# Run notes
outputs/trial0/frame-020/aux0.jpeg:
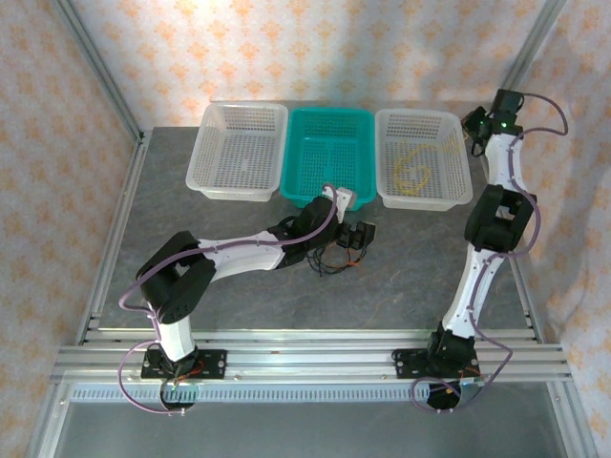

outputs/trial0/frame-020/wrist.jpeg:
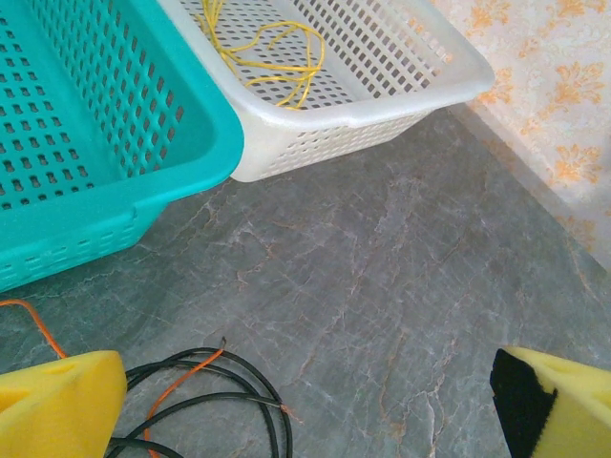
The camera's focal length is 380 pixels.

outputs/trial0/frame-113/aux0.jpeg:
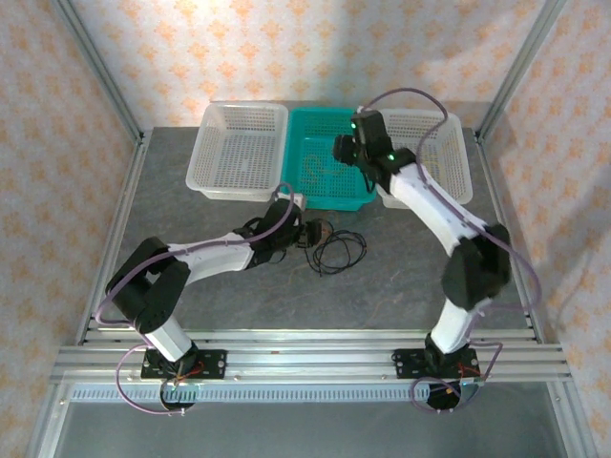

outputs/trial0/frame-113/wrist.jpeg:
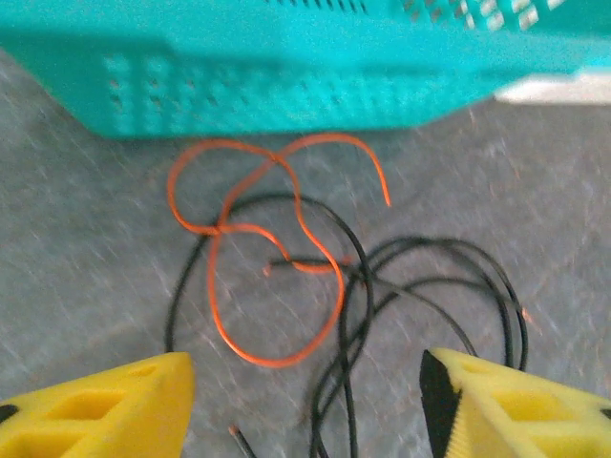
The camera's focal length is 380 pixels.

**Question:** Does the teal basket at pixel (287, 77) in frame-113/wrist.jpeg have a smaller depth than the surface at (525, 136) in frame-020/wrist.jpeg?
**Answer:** yes

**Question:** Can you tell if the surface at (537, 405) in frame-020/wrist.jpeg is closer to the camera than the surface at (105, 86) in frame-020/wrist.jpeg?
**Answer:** yes

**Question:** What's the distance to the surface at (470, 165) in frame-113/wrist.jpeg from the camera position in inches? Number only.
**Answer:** 9.8

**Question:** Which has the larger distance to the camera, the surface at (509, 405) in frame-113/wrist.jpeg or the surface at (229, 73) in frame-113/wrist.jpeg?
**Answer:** surface at (229, 73) in frame-113/wrist.jpeg

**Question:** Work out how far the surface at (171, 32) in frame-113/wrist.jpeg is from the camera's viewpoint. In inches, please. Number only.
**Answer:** 3.0

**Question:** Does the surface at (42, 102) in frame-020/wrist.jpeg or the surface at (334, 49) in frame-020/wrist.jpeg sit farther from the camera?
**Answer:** surface at (334, 49) in frame-020/wrist.jpeg

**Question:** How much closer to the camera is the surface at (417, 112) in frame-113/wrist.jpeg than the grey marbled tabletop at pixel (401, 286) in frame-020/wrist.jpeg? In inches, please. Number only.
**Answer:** 3.9

